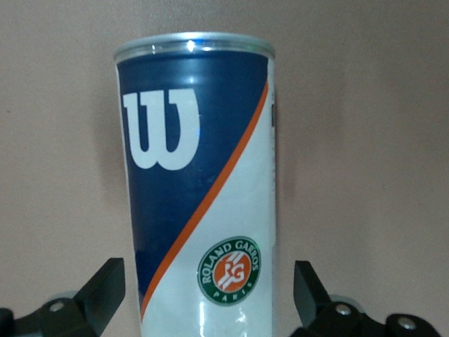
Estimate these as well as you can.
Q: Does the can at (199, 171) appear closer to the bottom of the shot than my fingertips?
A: no
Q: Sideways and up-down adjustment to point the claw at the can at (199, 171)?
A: left by 0 millimeters, up by 65 millimeters
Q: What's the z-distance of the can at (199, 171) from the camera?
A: 110 millimeters
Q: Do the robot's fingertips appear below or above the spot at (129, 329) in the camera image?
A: above
